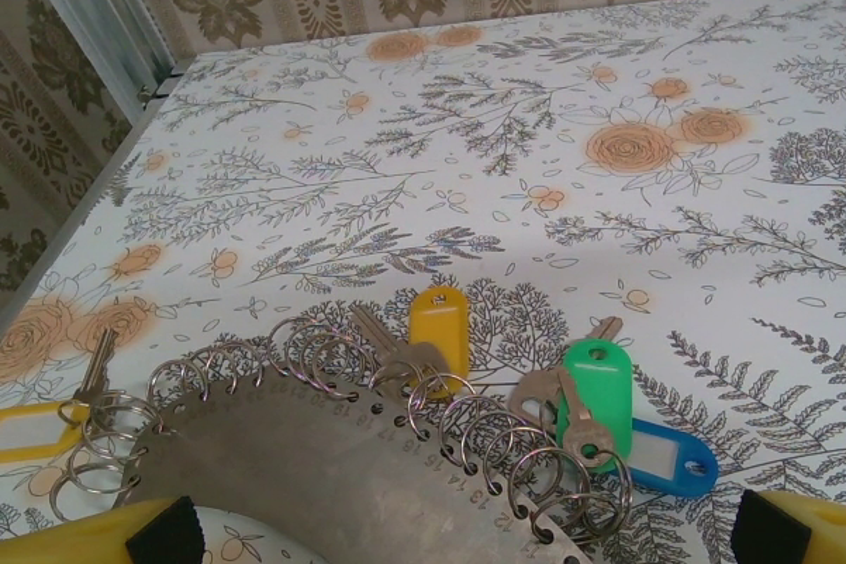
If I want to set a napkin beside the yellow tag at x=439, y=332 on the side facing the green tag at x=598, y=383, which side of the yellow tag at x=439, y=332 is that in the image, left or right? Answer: right
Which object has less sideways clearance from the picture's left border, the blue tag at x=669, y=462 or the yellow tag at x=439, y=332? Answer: the yellow tag
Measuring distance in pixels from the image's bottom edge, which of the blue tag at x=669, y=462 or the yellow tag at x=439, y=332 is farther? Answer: the yellow tag
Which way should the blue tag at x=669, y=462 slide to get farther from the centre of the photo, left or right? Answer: right
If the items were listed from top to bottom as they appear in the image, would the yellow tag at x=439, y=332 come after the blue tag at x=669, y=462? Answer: no
